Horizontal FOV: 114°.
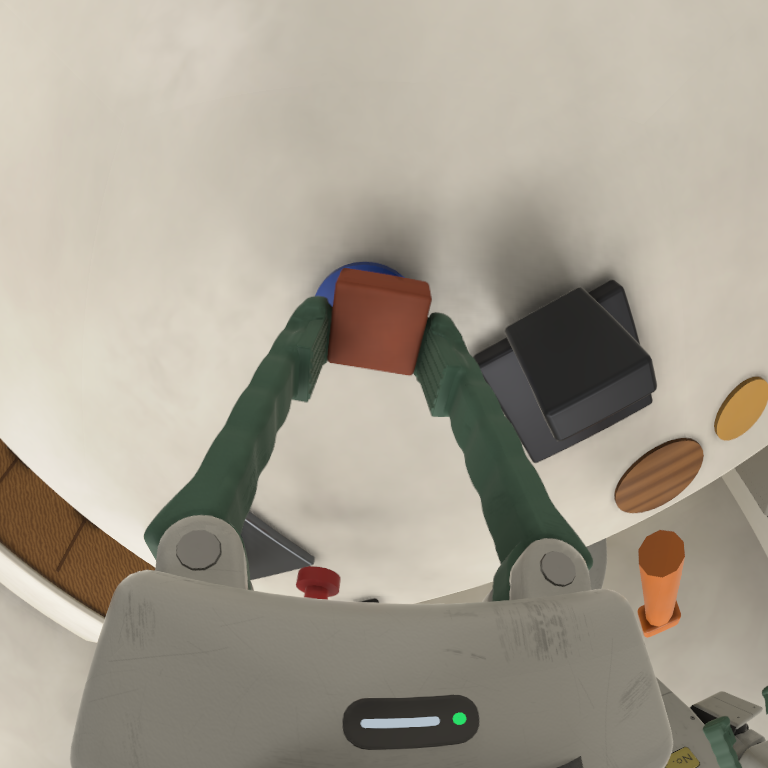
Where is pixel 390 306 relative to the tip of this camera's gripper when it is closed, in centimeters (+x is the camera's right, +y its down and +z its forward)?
(0.7, -1.0, -2.0)

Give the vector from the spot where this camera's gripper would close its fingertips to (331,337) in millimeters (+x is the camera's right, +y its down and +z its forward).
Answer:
(-18, 1, -11)

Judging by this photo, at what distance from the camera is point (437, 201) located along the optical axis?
17.7 cm

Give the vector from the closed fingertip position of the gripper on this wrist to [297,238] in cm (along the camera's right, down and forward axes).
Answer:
(-4.1, -5.6, 1.5)

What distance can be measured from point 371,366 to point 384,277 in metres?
0.04

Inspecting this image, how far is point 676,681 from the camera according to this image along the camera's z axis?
0.98 meters

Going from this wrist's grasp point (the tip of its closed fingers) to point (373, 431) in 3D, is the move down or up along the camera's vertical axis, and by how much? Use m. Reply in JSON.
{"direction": "down", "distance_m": 0.054}

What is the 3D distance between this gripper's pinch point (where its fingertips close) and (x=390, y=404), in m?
0.08

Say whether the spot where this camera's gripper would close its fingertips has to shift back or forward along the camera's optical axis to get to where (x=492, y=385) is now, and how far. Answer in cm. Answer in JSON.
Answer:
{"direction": "forward", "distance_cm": 4.5}

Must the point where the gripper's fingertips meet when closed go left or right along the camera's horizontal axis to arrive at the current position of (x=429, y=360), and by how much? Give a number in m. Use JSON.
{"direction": "right", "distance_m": 0.023}

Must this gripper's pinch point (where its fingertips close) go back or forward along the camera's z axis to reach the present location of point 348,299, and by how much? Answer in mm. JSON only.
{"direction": "back", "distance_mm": 22}

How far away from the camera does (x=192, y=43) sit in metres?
0.12

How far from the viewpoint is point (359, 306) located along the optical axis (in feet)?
0.51

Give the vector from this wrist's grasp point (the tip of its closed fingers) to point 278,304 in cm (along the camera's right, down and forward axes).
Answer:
(-5.6, -2.5, 3.7)

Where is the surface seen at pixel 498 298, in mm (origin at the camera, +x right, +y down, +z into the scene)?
(64, -48, 205)

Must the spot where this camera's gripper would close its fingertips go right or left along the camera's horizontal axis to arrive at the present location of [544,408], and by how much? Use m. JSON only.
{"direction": "right", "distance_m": 0.067}

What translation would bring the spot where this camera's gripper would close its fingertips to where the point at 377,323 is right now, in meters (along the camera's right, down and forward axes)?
(0.002, -0.004, -0.016)

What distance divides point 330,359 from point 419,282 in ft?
0.17

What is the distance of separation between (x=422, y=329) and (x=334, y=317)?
0.04 m

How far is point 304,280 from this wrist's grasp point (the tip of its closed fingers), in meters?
0.06
